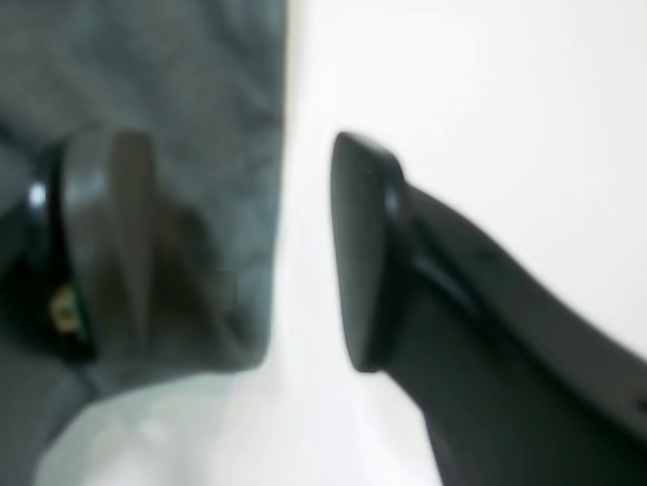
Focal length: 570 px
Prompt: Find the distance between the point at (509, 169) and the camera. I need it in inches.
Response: 6.8 in.

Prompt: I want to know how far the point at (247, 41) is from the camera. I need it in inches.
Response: 5.2 in.

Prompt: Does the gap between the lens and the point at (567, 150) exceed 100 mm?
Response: Yes.

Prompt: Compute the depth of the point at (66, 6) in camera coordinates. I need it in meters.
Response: 0.119 m.

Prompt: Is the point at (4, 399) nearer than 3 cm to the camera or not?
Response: No.

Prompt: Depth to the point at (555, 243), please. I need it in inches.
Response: 7.0 in.

